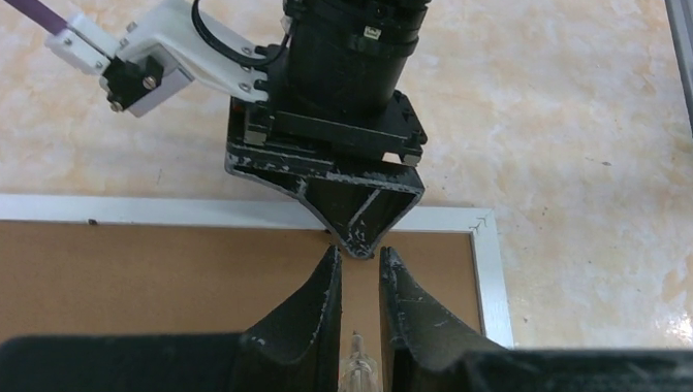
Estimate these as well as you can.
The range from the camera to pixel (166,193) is 32.6 centimeters.
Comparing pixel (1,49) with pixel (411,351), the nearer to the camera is pixel (411,351).
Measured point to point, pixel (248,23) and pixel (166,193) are 17.5 centimeters apart.
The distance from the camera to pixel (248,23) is 40.2 centimeters.
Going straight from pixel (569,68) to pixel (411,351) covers 41.7 centimeters.
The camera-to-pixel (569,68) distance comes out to 40.9 centimeters.
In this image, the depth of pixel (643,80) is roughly 40.9 centimeters.
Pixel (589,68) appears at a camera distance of 41.1 centimeters.
